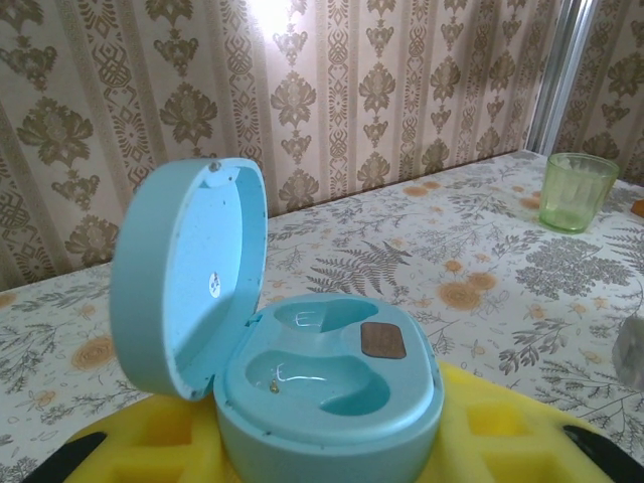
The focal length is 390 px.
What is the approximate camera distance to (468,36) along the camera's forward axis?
637 mm

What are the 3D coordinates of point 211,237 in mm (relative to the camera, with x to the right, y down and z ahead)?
(-24, -1, 84)

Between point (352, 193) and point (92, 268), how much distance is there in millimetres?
398

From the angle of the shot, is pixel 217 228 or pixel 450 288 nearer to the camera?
pixel 217 228

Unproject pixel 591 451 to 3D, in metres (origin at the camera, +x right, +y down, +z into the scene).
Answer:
(0.038, 0.030, 0.055)

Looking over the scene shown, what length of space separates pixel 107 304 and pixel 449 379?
43.6 cm

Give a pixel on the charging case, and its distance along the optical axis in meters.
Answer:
[332,382], 0.071 meters

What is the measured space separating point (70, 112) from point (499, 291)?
0.51m

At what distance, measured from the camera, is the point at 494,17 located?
646mm

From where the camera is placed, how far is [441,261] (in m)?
0.48

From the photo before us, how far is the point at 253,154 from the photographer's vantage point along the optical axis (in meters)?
0.54

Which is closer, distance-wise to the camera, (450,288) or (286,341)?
(286,341)

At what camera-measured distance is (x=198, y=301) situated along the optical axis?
7.9 centimetres

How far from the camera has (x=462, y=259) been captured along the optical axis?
0.49 metres

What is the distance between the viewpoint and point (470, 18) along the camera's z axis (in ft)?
2.04

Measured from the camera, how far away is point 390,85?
60.5 cm

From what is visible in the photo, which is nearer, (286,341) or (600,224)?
(286,341)

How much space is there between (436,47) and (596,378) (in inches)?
20.27
